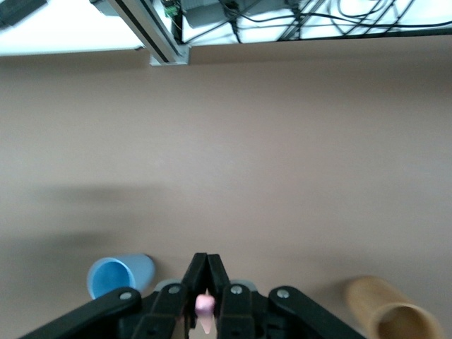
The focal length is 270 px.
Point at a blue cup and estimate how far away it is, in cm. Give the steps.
Pixel: (132, 271)
Edge pixels: (87, 280), (155, 270)
Apparent size = sqrt((155 - 87)^2 + (280 - 270)^2) = 69 px
Physical size ≈ 11.8 cm
Depth = focal length * physical size / apparent size = 270 * 11.8 / 69 = 46.2 cm
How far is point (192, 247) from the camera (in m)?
0.526
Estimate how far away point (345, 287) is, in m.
0.474
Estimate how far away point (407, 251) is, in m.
0.463
